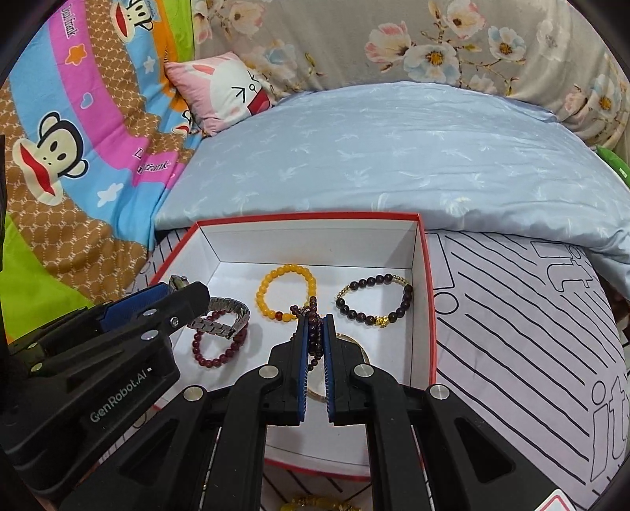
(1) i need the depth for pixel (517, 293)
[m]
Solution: About 0.173m from the camera.
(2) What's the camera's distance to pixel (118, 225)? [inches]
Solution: 13.4in.
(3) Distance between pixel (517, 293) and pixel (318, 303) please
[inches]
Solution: Straight line: 7.6in.
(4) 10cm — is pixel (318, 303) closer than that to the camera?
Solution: no
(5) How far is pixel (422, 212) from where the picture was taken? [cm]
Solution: Maybe 23.7cm.
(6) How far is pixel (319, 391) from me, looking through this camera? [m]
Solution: I'd say 0.159m.
